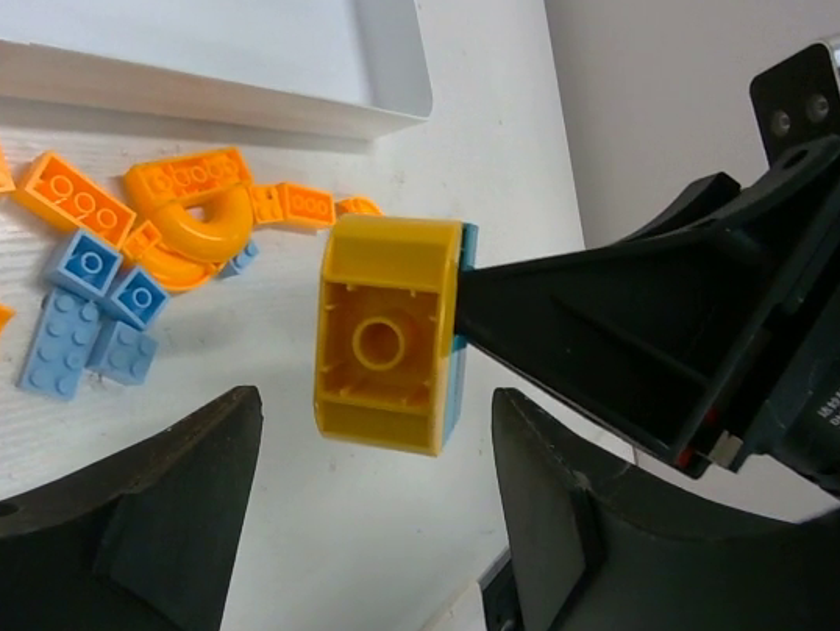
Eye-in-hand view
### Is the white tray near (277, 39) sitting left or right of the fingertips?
left

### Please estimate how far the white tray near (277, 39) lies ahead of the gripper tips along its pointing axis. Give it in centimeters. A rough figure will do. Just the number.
20

